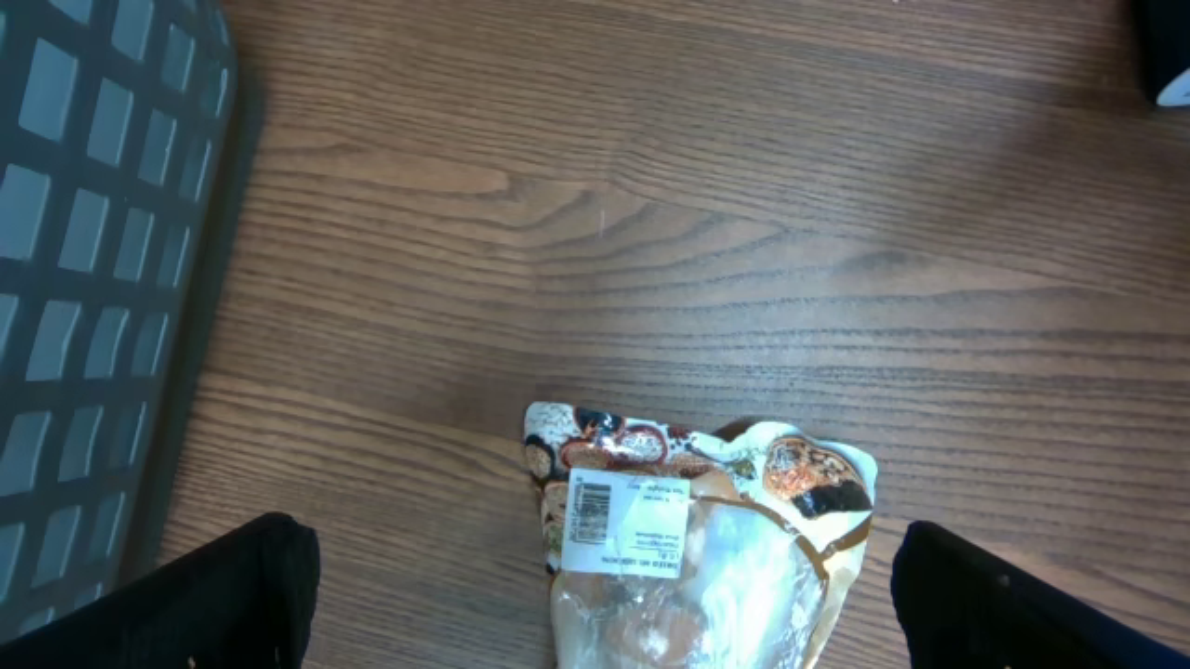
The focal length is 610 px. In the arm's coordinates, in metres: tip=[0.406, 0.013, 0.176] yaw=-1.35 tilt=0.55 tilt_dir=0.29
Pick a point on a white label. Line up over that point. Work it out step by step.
White label: at (625, 510)
Where the gripper would land: (612, 453)
Offset right in the image: about 0.005 m
Offset up in the image: about -0.022 m
Image right, in the arm's axes = (cos(yaw), sin(yaw)) = (cos(-1.35), sin(-1.35)) = (0.219, -0.976)
Image up, in the arm's axes = (-sin(yaw), cos(yaw)) = (0.976, 0.219)
Move = offset right * image right + offset up * image up = 0.005 * (0.219, -0.976) + (-0.022) * (0.976, 0.219) = (-0.020, -0.010) m
New position = tip + move = (0.406, 0.013) + (-0.020, -0.010) = (0.386, 0.003) m
Length of the move = sqrt((-0.020)^2 + (-0.010)^2) = 0.022 m
Lined up already (within 0.02 m)? 0.022 >= 0.02, so no
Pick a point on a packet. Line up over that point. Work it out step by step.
Packet: at (703, 528)
Where the gripper would land: (612, 453)
Offset right in the image: about 0.038 m
Offset up in the image: about -0.029 m
Image right, in the arm's axes = (cos(yaw), sin(yaw)) = (cos(-1.35), sin(-1.35)) = (0.219, -0.976)
Image up, in the arm's axes = (-sin(yaw), cos(yaw)) = (0.976, 0.219)
Move = offset right * image right + offset up * image up = 0.038 * (0.219, -0.976) + (-0.029) * (0.976, 0.219) = (-0.020, -0.043) m
New position = tip + move = (0.406, 0.013) + (-0.020, -0.043) = (0.386, -0.030) m
Length of the move = sqrt((-0.020)^2 + (-0.043)^2) = 0.047 m
Lined up already (within 0.02 m)? 0.047 >= 0.02, so no
